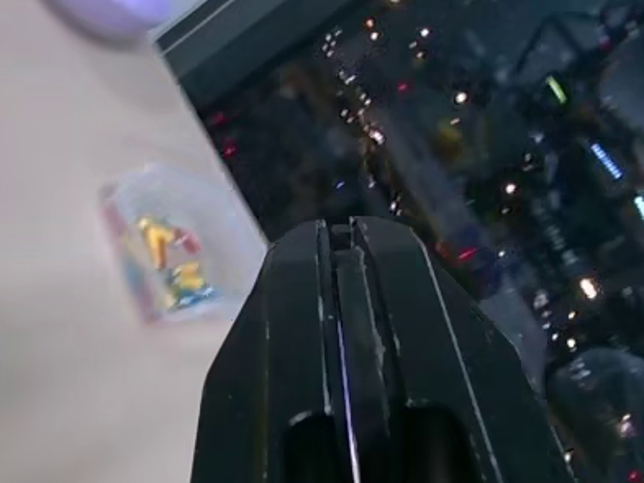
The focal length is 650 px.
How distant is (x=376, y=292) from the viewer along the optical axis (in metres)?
0.07

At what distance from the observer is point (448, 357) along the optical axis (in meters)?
0.07

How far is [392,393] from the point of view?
0.06 meters

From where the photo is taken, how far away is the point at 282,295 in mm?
75

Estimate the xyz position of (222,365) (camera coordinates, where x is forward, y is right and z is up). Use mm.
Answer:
(68, -11, -13)

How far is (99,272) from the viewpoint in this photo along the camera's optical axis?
1.181ft

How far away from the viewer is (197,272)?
43.2 centimetres

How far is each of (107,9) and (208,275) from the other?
0.671 ft

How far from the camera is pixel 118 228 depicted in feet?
1.28

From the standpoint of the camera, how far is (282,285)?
76mm

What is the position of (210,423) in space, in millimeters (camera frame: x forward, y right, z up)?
(63, -11, -18)

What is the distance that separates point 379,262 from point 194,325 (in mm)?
347

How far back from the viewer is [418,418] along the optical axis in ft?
0.21

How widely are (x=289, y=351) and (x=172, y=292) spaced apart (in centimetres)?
34.6

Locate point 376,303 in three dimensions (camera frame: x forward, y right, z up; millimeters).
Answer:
(72, 6, -7)

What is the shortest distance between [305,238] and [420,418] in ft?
0.10
